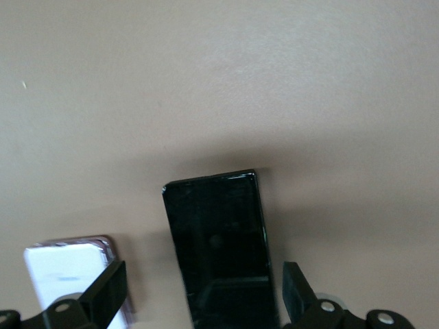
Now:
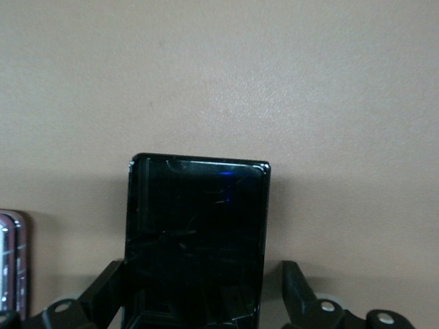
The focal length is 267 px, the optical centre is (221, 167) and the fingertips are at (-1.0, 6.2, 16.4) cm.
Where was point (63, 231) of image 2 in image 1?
[134, 242]
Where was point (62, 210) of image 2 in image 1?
[129, 229]
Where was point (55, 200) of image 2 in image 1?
[122, 223]
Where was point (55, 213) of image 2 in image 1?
[126, 231]
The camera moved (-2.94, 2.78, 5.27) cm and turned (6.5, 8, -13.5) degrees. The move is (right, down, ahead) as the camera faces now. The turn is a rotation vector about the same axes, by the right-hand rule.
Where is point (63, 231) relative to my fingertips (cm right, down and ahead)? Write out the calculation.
In image 1: (134, 242)
Lens distortion: small
Corrected for the turn = (134, 242) rotated by (-6.5, -8, 13.5) degrees = (66, 252)
Shift in y = 252 - 231 = 21 px
Pixels from centre = 252 - 167 = 85 px
Depth = (focal length * move down - pixels from centre * move ahead) / shift = (267 * 2.78 - 85 * 5.27) / 21 = (742.26 - 447.95) / 21 = 294.31 / 21 = 14.0 cm
Right of the camera = (x - centre x) * depth / focal length = (63 - 221) * 14.0 / 267 = -8.3 cm
Down from the camera = (y - centre y) * depth / focal length = (231 - 167) * 14.0 / 267 = 3.4 cm
From the fingertips = (right, down, depth) - fingertips = (-8.3, 3.4, 14.0) - (-1.0, 6.2, 16.4) = (-7.3, -2.8, -2.4) cm
If I closed now, would that point be between the fingertips? no
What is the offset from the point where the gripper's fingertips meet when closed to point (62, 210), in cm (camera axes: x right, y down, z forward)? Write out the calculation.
In image 1: (129, 229)
Lens distortion: small
Corrected for the turn = (129, 229) rotated by (-6.5, -8, 13.5) degrees = (64, 236)
Shift in y = 236 - 210 = 26 px
Pixels from centre = 236 - 167 = 69 px
Depth = (focal length * move down - pixels from centre * move ahead) / shift = (267 * 2.78 - 69 * 5.27) / 26 = (742.26 - 363.63) / 26 = 378.63 / 26 = 14.6 cm
Right of the camera ≈ -8.9 cm
Down from the camera ≈ 2.4 cm
From the fingertips = (right, down, depth) - fingertips = (-8.9, 2.4, 14.6) - (-1.0, 6.2, 16.4) = (-7.9, -3.8, -1.8) cm
If I closed now, would that point be between the fingertips? no
